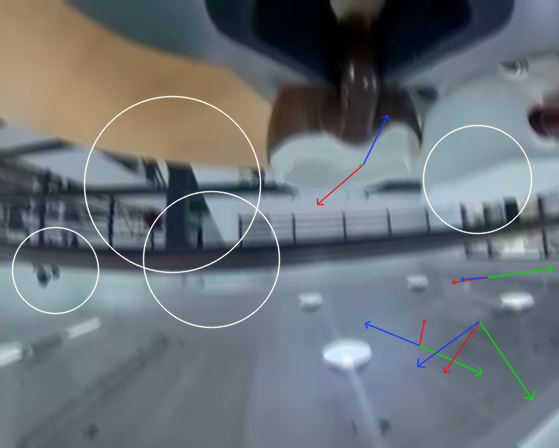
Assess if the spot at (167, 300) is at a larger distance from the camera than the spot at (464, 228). Yes.
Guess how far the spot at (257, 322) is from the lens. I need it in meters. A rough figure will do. Maybe 5.4 m.
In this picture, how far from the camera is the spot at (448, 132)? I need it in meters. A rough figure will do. Its depth is about 0.1 m.
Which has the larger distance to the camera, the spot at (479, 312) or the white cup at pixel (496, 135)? That would be the spot at (479, 312).
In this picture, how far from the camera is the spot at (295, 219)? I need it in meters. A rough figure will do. Roughly 5.9 m from the viewpoint.
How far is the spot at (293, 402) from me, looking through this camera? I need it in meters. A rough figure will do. 3.2 m.
